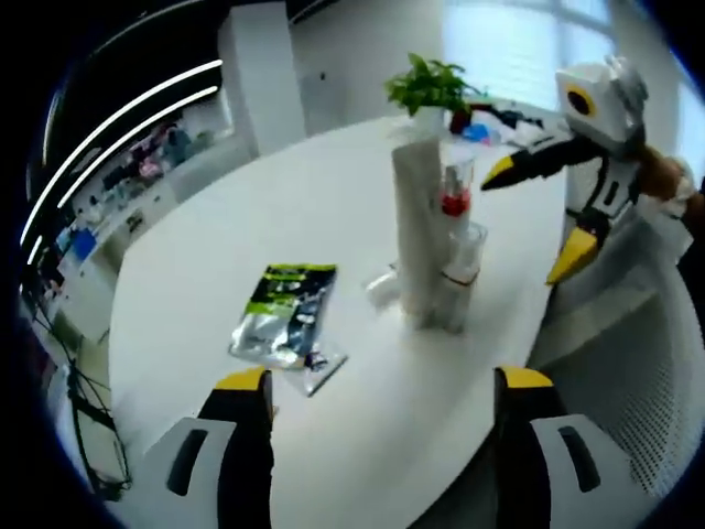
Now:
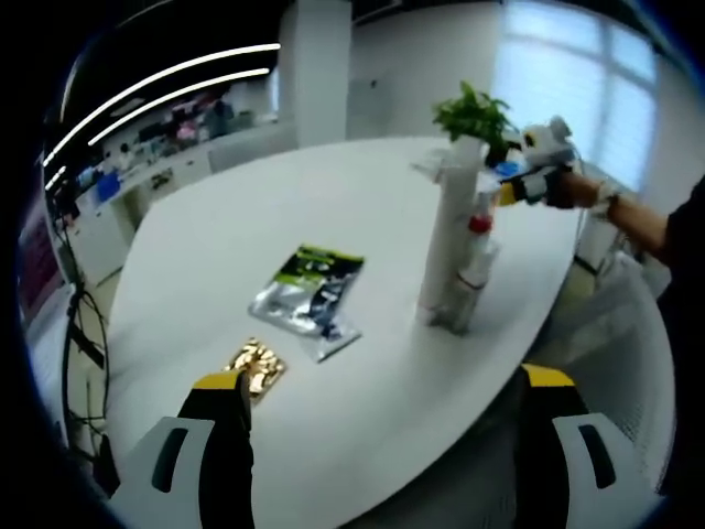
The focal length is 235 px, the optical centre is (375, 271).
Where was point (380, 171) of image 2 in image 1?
[342, 163]
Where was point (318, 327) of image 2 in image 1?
[300, 358]
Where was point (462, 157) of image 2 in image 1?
[420, 129]
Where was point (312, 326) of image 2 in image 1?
[293, 358]
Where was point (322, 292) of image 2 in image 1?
[297, 315]
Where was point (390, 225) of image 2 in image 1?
[359, 220]
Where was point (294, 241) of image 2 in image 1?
[262, 264]
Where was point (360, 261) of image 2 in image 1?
[332, 270]
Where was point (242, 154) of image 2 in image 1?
[203, 179]
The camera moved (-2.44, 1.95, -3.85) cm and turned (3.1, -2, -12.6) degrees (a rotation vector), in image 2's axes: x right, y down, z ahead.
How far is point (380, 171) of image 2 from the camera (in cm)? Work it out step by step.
In image 1: (342, 163)
Lens distortion: too large to triangulate
Depth ≈ 70.8 cm
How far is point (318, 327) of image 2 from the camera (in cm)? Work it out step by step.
In image 1: (300, 358)
Lens distortion: too large to triangulate
Depth ≈ 26.5 cm
